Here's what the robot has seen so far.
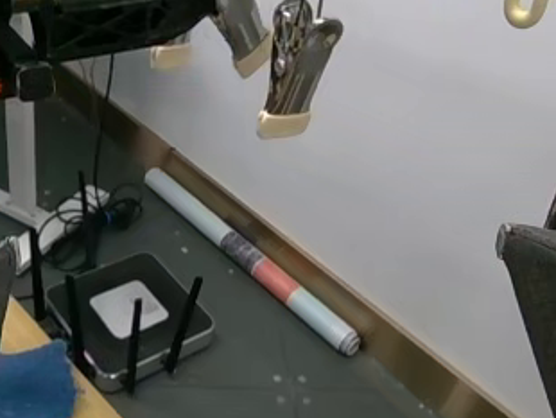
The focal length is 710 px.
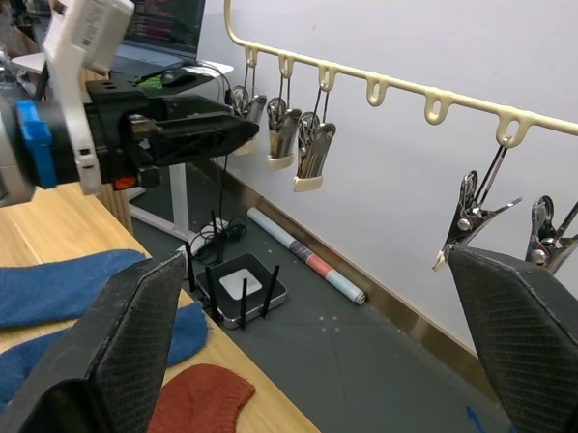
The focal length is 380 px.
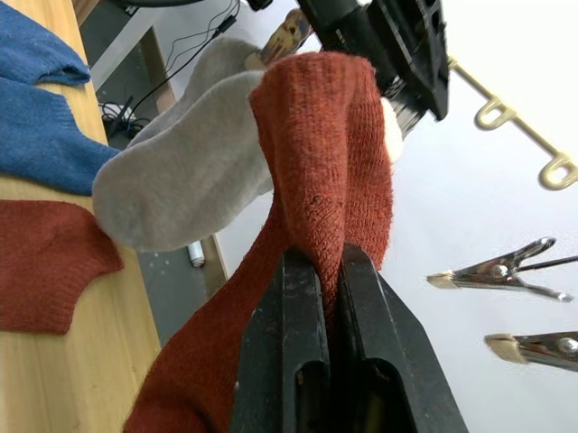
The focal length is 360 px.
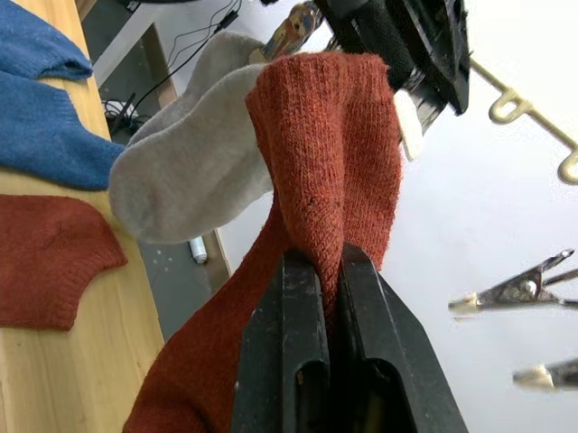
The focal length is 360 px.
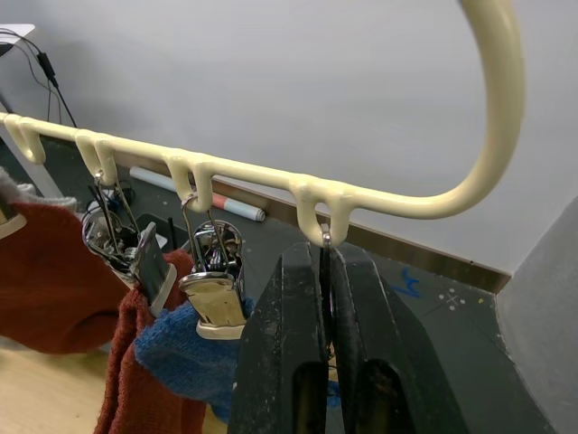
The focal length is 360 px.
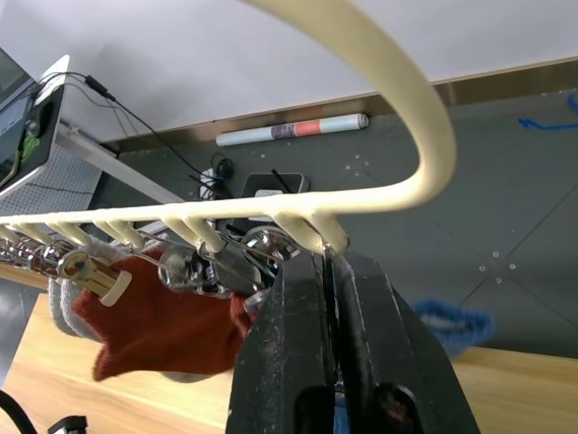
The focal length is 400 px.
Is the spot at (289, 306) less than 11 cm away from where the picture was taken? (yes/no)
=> Yes
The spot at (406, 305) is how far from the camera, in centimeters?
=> Close to 7.3 cm.
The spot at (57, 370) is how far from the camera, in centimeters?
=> I'd say 53.9 cm.
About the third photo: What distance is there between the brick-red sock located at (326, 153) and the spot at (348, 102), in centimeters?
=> Roughly 2.1 cm in a straight line.
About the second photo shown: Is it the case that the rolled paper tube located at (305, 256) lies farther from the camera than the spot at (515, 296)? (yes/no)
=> Yes
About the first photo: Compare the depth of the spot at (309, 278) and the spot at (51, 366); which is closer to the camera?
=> The closer one is the spot at (51, 366).
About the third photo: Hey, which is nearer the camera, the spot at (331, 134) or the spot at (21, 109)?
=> The spot at (331, 134), I think.
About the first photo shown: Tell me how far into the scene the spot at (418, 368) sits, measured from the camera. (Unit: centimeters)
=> The depth is 117.6 cm.
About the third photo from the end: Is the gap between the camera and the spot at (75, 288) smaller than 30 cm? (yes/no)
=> Yes
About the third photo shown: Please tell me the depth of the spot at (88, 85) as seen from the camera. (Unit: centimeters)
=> Looks like 36.3 cm.
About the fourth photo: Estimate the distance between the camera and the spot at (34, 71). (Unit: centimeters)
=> I'd say 30.7 cm.
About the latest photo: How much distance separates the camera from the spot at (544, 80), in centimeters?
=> It's about 93.0 cm away.
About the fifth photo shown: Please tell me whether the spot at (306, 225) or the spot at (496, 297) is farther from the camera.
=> The more distant is the spot at (496, 297).
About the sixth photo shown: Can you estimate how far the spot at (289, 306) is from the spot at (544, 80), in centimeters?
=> About 110.8 cm apart.
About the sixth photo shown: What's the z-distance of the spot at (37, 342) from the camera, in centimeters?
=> I'd estimate 59.0 cm.
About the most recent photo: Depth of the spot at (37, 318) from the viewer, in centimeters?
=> Approximately 61.4 cm.
